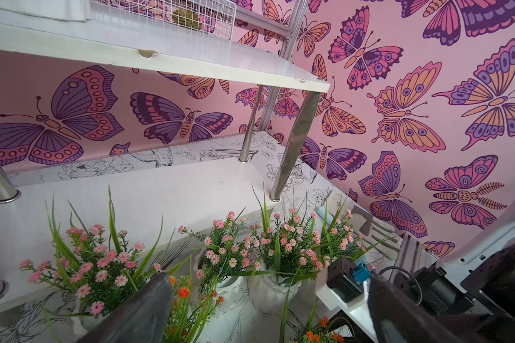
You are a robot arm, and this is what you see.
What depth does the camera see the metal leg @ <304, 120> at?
403 mm
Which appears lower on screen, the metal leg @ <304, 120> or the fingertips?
the fingertips
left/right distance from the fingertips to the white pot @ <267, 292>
6 mm left
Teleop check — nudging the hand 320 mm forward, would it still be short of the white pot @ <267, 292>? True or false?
false
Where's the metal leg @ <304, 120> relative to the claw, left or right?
right
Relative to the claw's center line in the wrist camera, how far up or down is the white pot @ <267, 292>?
241 mm down
